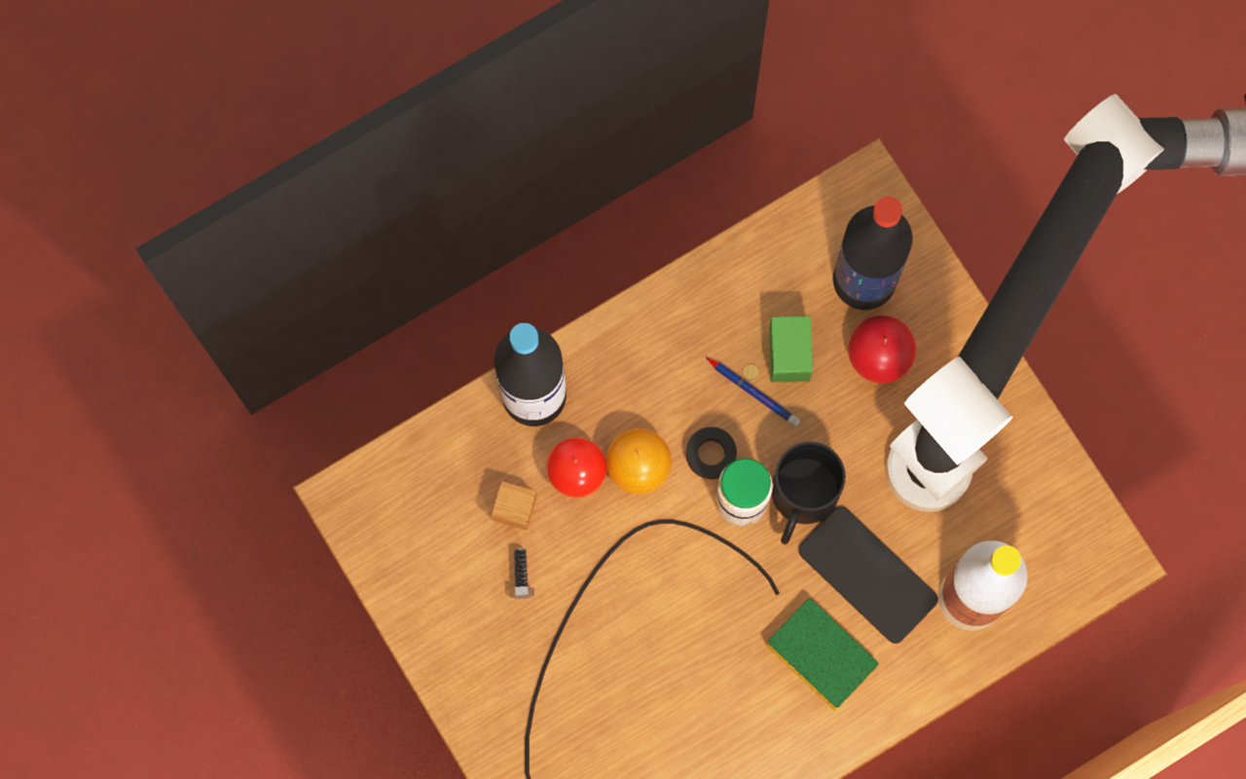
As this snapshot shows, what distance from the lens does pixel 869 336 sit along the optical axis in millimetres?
3082

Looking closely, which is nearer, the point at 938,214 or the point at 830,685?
the point at 830,685

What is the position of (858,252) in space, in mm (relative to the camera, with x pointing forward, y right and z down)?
(2969, 261, -152)

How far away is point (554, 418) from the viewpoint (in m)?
3.128

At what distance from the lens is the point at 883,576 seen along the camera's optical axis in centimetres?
308.6

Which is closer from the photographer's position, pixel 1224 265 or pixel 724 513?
pixel 724 513

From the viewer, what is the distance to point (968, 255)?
3.805 m

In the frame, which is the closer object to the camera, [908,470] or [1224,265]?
[908,470]

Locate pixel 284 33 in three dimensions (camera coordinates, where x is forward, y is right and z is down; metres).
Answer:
(3.878, -0.491, -0.517)

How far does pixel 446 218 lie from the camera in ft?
11.270

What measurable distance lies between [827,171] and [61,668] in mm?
1304

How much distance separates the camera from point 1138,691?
3.675 meters

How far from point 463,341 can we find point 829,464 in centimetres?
84.6

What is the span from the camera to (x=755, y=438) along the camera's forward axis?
123.19 inches

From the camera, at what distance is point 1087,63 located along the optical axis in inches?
152.11

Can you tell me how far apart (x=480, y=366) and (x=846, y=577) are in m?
0.864

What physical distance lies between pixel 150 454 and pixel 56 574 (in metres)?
0.211
